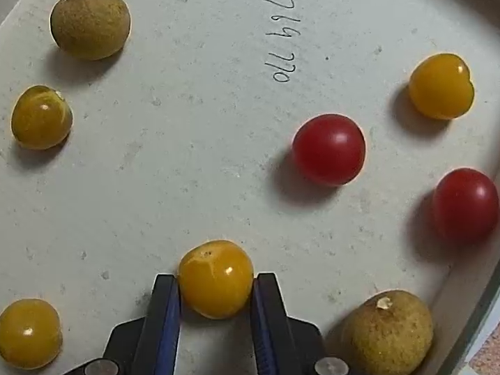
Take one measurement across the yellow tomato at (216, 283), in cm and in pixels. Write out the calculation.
Physical size ≈ 2.2 cm
Opposite edges: (207, 241), (225, 319)
Apparent size = √((225 - 207)² + (319 - 241)²) = 80 px
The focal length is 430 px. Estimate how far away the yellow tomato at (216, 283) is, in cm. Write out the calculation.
Distance = focal length × physical size / apparent size = 430 × 2.2 / 80 = 11.8 cm
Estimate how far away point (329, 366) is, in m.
0.08
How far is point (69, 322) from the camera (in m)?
0.14
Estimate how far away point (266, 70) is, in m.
0.14
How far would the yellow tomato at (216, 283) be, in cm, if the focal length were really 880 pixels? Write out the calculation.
Distance = focal length × physical size / apparent size = 880 × 2.2 / 80 = 24.2 cm
